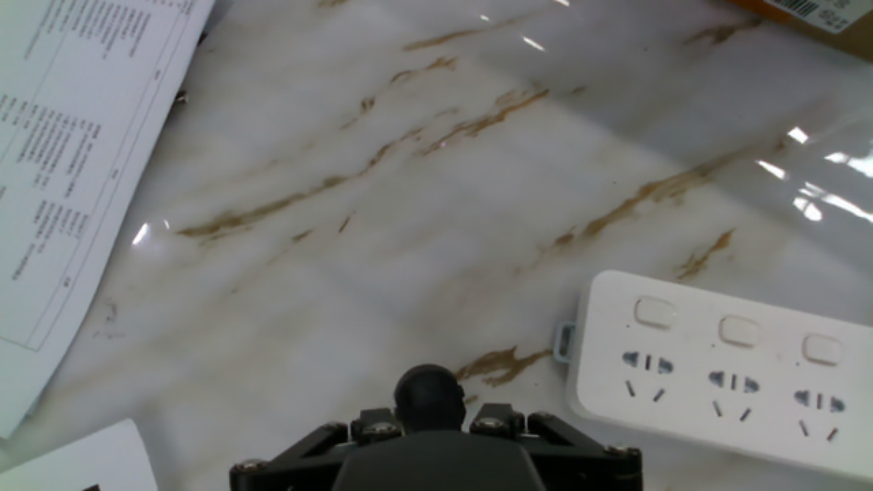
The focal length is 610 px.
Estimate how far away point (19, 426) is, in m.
0.311
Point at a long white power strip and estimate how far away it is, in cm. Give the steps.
Position in the image: (723, 370)
Edge pixels: (715, 445), (747, 300)
Size in pixels = √((747 − 715)² + (445 − 300)²) = 148 px
Physical size ≈ 7.4 cm
Depth = focal length × physical size ÷ size in pixels = 610 × 7.4 ÷ 148 = 30.5 cm
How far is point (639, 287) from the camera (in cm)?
31.2
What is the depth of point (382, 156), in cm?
35.9
